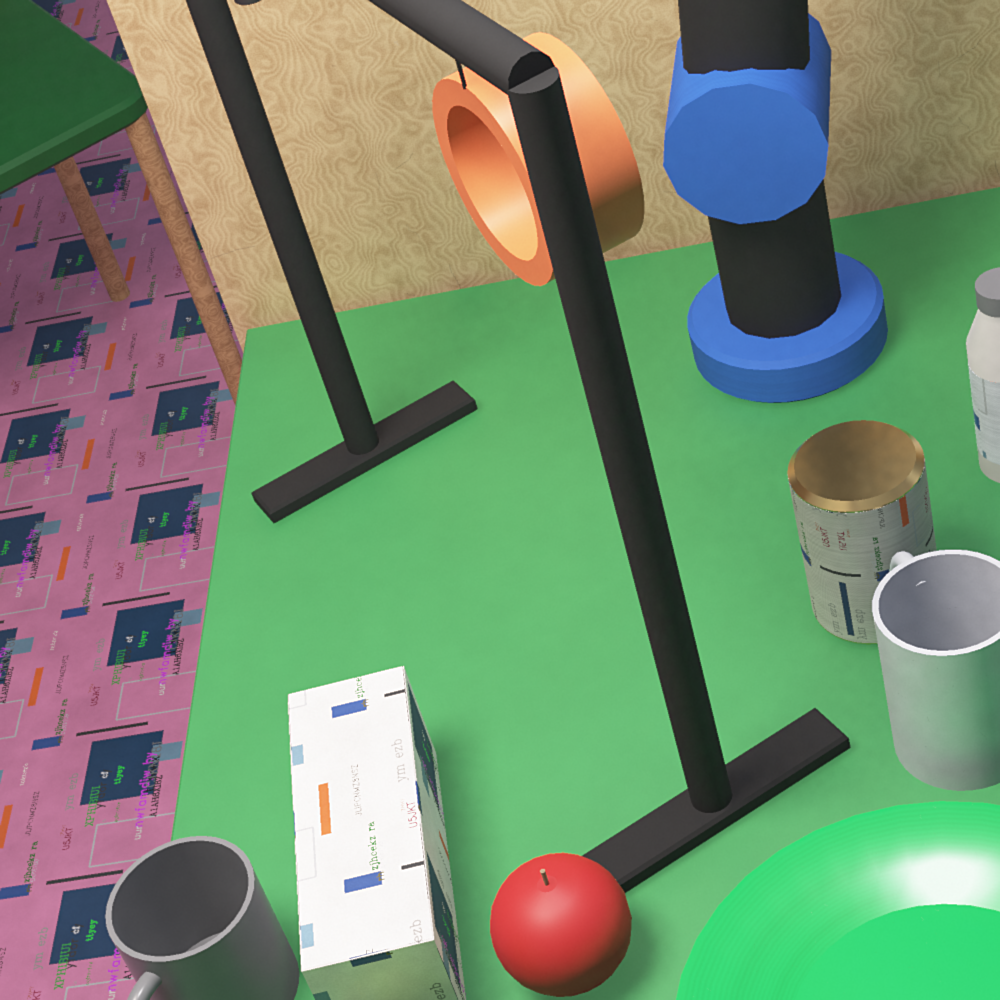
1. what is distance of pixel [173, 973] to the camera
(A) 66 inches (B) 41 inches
B
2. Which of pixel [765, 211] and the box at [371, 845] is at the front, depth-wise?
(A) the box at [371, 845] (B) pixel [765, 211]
A
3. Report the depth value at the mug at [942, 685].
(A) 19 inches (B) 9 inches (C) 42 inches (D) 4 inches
C
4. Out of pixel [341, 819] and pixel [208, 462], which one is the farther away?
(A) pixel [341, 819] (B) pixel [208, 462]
B
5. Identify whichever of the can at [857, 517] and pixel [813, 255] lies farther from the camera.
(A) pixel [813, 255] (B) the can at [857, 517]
A
